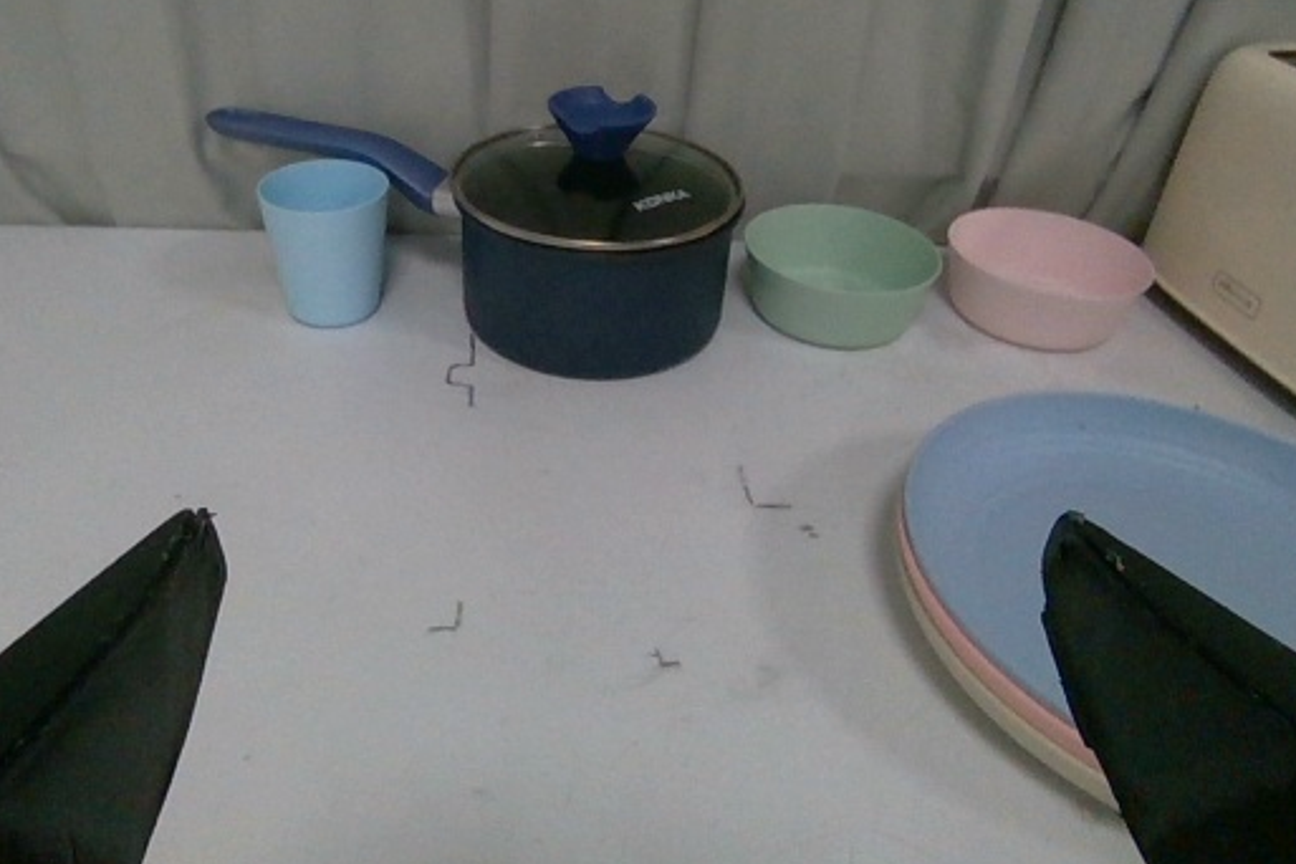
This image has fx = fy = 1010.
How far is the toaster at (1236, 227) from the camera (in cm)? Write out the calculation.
True size ≈ 18.0 cm
Endpoints: (1236, 51), (1236, 349)
Apparent size = 349 − 51 = 298 px
Depth = focal length × true size / apparent size = 1010 × 18.0 / 298 = 61.0 cm
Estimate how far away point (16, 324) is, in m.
0.62
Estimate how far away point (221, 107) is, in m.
0.66
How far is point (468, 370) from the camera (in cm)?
58.4
